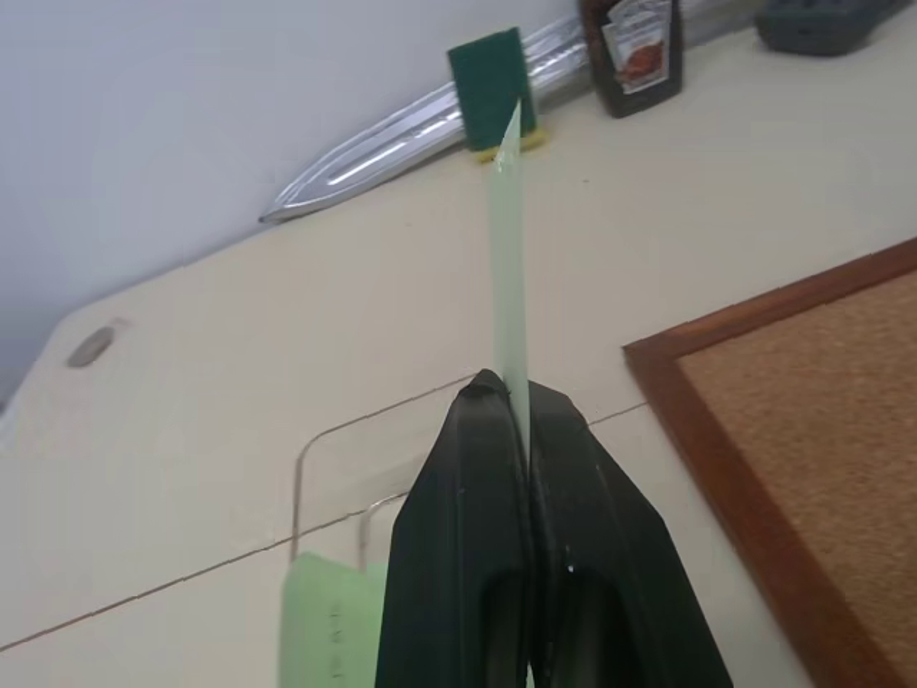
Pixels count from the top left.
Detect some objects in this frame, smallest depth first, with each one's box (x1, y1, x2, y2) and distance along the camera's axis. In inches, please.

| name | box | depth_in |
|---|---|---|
| cork board | [625, 239, 917, 688] | 8.8 |
| brown sauce bottle | [579, 0, 683, 118] | 17.7 |
| green sponge | [448, 29, 544, 162] | 19.0 |

